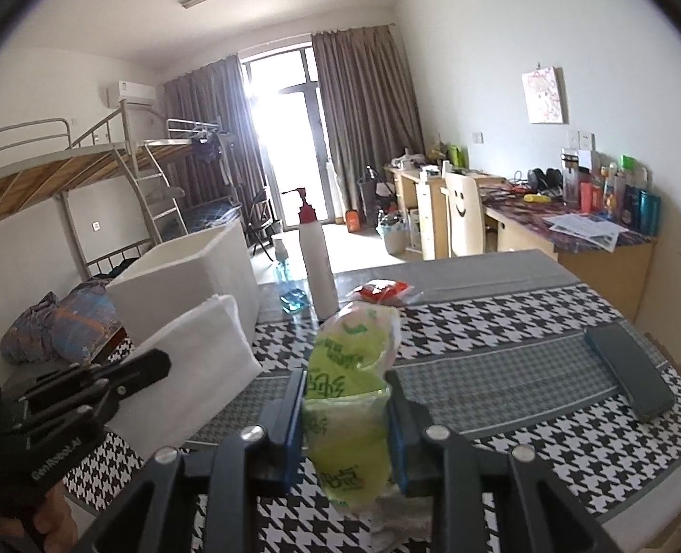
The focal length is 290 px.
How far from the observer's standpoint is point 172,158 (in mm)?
2858

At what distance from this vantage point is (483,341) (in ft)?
1.074

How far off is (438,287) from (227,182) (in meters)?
3.395

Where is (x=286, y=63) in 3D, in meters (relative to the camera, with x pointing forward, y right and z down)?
(3.156, -0.733, -2.941)

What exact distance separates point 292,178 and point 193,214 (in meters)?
1.401

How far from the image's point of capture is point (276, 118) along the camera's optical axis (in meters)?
3.471

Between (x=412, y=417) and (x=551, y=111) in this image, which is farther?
(x=551, y=111)

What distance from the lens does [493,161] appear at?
1.777 m

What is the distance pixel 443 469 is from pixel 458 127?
2776mm

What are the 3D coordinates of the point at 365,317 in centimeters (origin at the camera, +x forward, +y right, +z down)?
(12.3, 1.1, 1.7)

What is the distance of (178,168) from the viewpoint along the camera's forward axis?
351.8 cm

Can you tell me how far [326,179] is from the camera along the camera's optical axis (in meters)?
3.801

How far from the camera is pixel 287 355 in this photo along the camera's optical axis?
0.374 metres

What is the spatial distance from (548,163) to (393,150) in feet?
8.519

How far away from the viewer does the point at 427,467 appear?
6.3 cm

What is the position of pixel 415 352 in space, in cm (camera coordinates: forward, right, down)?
(33.6, 9.0, 9.1)

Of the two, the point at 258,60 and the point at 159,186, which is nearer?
the point at 159,186

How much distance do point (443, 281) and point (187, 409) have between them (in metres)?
0.438

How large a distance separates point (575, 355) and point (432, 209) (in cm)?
163.4

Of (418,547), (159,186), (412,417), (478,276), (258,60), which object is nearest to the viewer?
(412,417)

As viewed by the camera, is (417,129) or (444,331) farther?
(417,129)

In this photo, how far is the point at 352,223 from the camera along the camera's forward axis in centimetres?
343.9

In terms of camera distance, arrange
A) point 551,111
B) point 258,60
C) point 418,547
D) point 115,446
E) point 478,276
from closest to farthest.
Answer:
point 418,547 → point 115,446 → point 478,276 → point 551,111 → point 258,60
